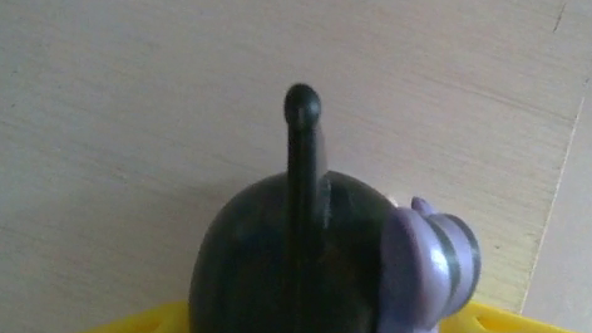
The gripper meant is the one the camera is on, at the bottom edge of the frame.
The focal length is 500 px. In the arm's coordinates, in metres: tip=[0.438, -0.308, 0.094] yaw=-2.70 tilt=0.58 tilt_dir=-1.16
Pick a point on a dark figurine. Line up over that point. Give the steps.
Dark figurine: at (267, 294)
Where the gripper would land: (319, 326)
Gap right in the image ≈ -0.007 m
Gap up in the image ≈ 0.010 m
Image right, in the arm's axes = (cos(yaw), sin(yaw)) = (cos(-2.70), sin(-2.70)) = (-0.904, -0.427)
Image up, in the arm's axes = (-sin(yaw), cos(yaw)) = (0.427, -0.904)
Move = gap right * image right + gap up * image up = -0.007 * (-0.904, -0.427) + 0.010 * (0.427, -0.904) = (0.011, -0.006) m
Target = tip + move = (0.438, -0.308) + (0.011, -0.006) = (0.449, -0.314) m
Distance to move = sqrt(0.011^2 + (-0.006)^2) = 0.013 m
Lined up already (within 0.02 m)? 0.013 < 0.02, so yes
